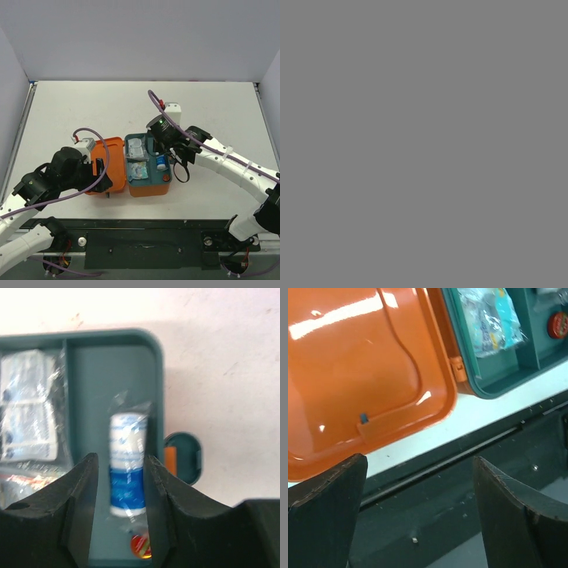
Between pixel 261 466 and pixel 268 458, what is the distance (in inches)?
0.49

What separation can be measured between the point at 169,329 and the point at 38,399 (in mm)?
194

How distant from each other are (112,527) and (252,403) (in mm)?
227

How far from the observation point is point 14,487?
0.203 meters

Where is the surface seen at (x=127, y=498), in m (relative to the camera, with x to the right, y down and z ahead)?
(-0.010, 0.055, 0.199)

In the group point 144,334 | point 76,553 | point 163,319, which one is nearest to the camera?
point 76,553

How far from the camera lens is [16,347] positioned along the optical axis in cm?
20.9

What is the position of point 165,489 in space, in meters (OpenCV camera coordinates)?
(0.009, 0.021, 0.090)

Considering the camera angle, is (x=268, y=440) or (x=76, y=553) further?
(x=268, y=440)

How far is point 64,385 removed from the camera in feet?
0.677

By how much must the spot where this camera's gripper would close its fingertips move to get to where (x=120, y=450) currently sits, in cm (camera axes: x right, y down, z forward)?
(-0.3, -0.1, 4.7)

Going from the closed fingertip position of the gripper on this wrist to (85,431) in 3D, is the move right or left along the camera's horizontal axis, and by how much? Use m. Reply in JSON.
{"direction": "left", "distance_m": 0.035}

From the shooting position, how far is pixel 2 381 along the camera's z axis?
21.2cm

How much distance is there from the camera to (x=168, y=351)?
32.1 cm

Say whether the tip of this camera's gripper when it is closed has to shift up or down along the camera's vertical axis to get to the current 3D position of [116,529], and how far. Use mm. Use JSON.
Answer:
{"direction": "down", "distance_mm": 73}

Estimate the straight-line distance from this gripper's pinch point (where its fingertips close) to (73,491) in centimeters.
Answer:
6.4

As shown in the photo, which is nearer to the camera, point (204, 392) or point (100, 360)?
point (100, 360)

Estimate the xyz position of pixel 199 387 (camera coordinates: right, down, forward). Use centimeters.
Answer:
(7.5, -5.1, 32.4)

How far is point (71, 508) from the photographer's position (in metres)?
0.073

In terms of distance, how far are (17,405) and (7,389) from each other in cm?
1.7

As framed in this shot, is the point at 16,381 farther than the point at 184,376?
No

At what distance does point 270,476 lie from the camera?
331mm

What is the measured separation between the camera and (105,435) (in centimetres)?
21.6

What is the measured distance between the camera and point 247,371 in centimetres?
32.2

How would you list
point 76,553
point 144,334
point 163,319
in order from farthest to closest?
point 163,319, point 144,334, point 76,553

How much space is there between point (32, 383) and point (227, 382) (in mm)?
231

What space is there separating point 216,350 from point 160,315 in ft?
0.267
